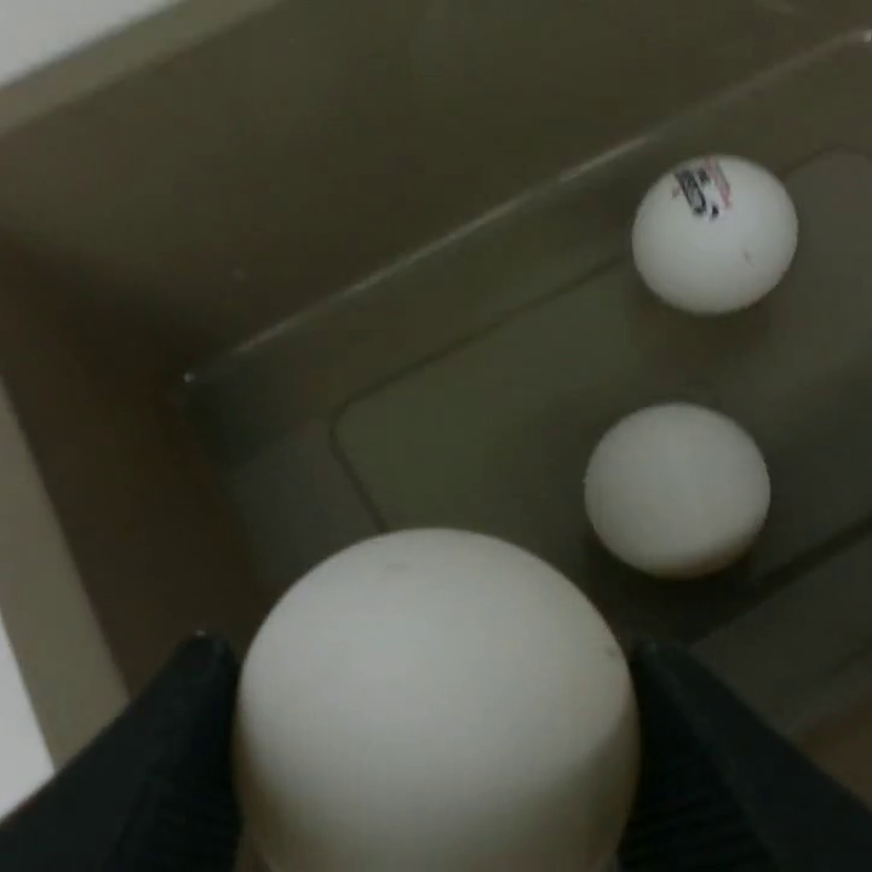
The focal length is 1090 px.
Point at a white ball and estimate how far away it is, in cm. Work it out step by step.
Location: (435, 722)
Endpoints: (237, 701), (634, 701)
Size in pixels = 634 - 237 = 397 px
Actual size ≈ 3.7 cm
Depth = focal length · actual size / size in pixels = 1090 · 3.7 / 397 = 10.2 cm
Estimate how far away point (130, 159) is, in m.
0.24
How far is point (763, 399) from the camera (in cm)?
27.5
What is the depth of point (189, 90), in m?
0.23
